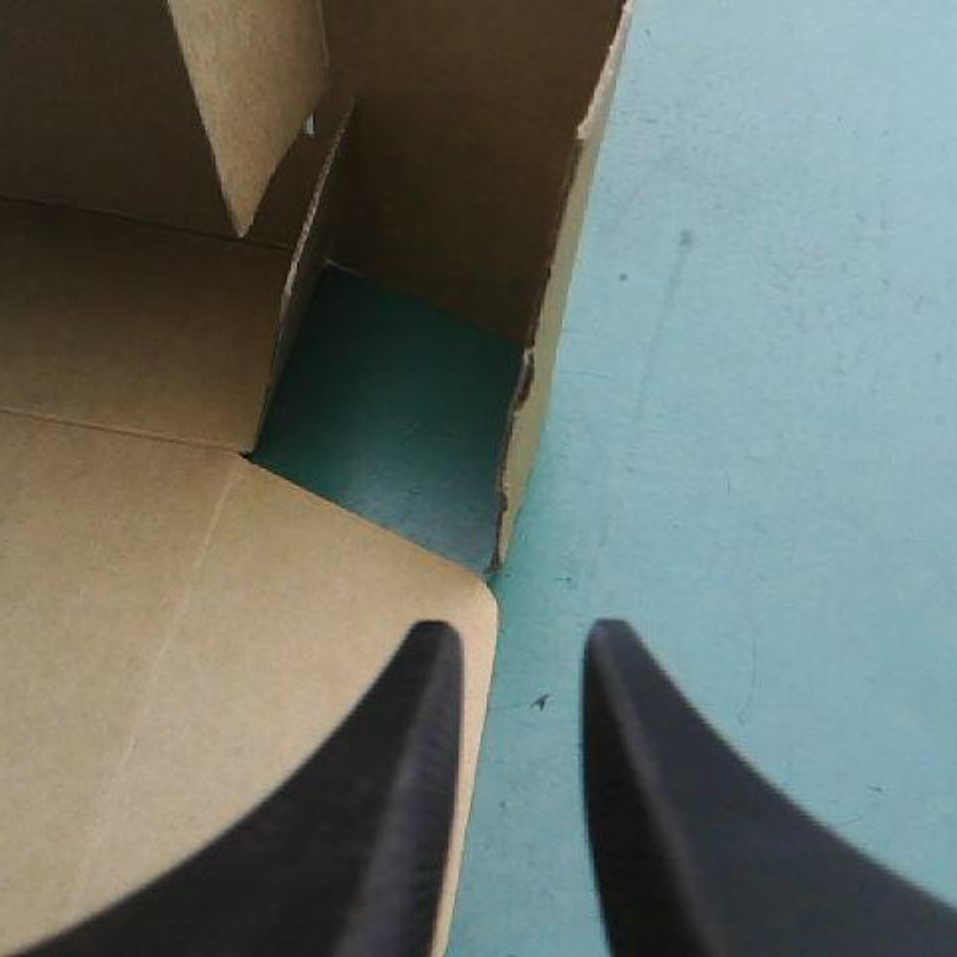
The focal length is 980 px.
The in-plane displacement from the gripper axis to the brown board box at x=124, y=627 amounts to 4.6 inches left and 3.5 inches down.
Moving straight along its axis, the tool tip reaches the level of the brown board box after 6.2 inches.
